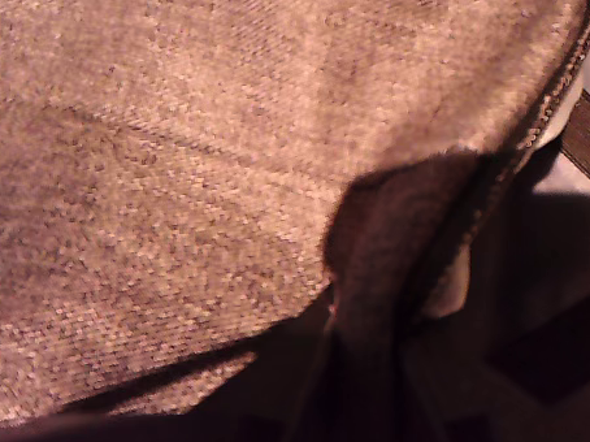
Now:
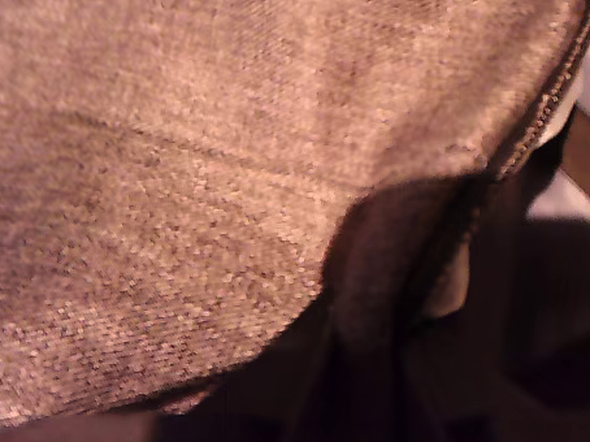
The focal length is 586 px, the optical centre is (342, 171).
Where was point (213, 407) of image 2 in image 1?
on the gripper
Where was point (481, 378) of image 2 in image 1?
on the gripper
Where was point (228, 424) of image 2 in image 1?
on the gripper
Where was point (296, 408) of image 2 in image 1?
on the gripper
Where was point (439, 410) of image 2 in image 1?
on the gripper
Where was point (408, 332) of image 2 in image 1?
on the gripper
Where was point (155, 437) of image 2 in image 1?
on the gripper
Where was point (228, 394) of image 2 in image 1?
on the gripper
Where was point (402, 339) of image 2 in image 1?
on the gripper
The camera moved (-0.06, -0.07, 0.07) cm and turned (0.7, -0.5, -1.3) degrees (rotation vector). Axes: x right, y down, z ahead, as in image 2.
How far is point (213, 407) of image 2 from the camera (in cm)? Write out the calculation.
Same point in image 1: it moves with the camera, so can't triangulate
Depth by eye ≈ 8.0 cm
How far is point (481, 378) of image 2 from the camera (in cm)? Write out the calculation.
Same point in image 1: it moves with the camera, so can't triangulate
Depth by eye ≈ 8.8 cm
